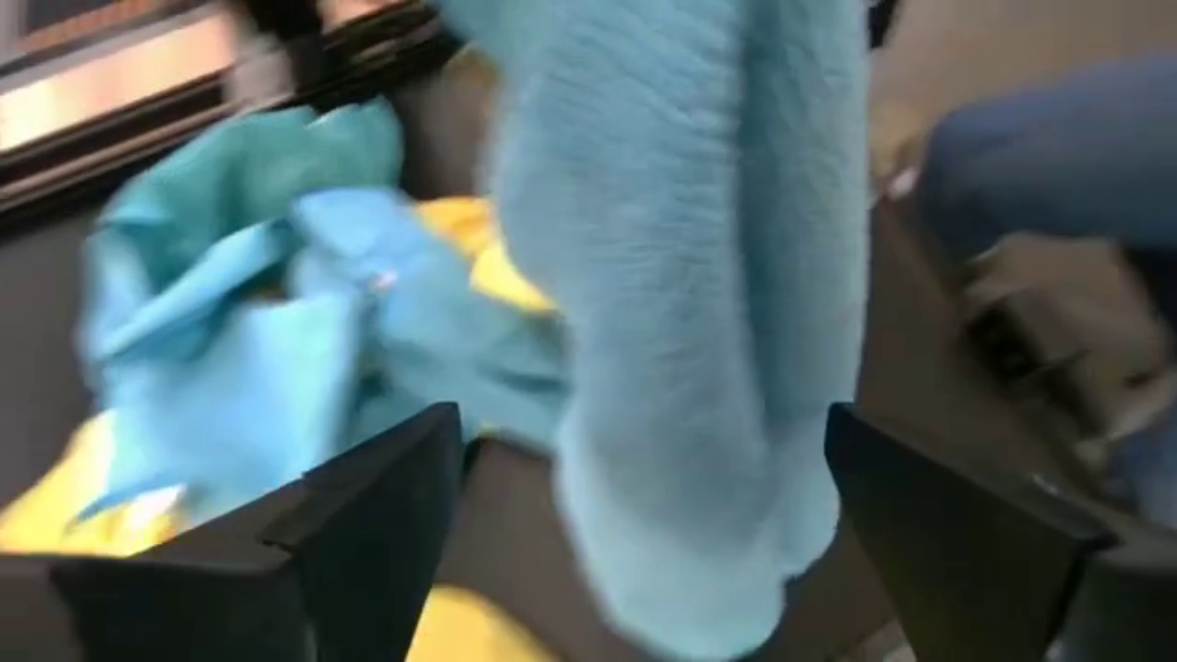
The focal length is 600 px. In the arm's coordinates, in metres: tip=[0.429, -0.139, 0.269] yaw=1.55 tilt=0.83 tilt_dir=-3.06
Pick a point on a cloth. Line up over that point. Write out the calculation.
Cloth: at (675, 182)
Spot straight below the gripper: (666, 579)
Error right in the picture ≈ 0.007 m
Error up in the picture ≈ 0.036 m
Picture right, in the arm's axes = (cos(yaw), sin(yaw)) = (cos(1.55), sin(1.55)) = (0.021, 1.000)
Picture up, in the arm's axes = (-sin(yaw), cos(yaw)) = (-1.000, 0.021)
Move = error right × picture right + error up × picture up = 0.007 × (0.021, 1.000) + 0.036 × (-1.000, 0.021) = (-0.036, 0.008) m
Target = tip + move = (0.429, -0.139) + (-0.036, 0.008) = (0.393, -0.131) m
Distance to move = √((-0.036)² + 0.008²) = 0.037 m
Lined up before moving (within 0.02 m)? 0.037 ≥ 0.02, so no
